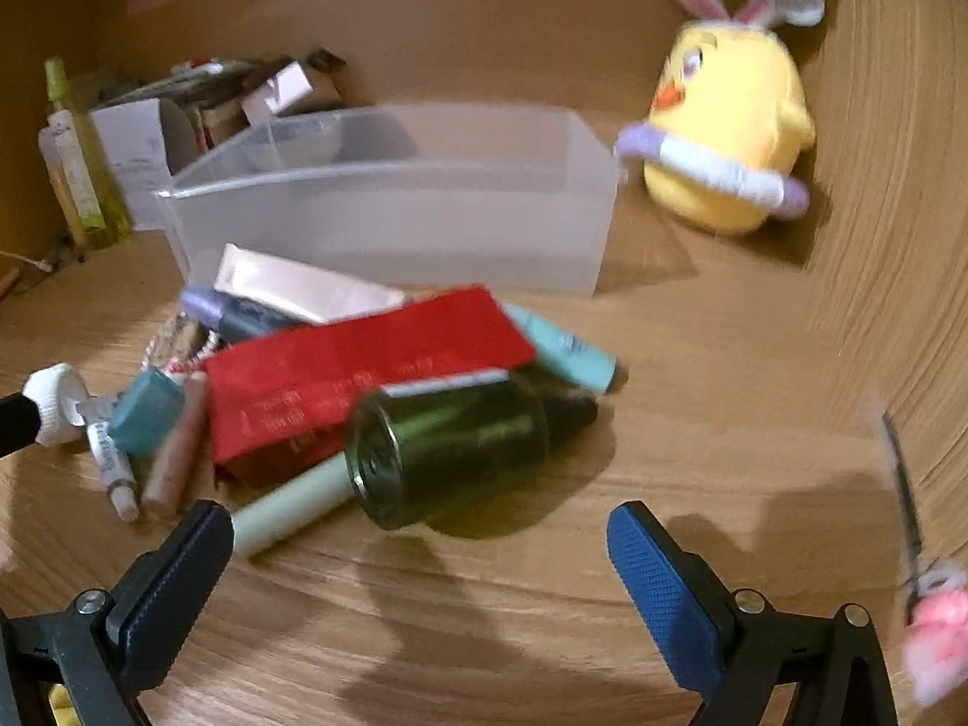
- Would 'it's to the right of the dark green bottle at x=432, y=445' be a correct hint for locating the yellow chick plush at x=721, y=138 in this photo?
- Yes.
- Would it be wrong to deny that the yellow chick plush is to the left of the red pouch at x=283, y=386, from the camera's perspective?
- No.
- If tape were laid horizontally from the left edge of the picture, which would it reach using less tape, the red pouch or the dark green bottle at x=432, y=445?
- The red pouch.
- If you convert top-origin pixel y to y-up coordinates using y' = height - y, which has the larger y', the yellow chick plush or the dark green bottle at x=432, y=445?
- The yellow chick plush.
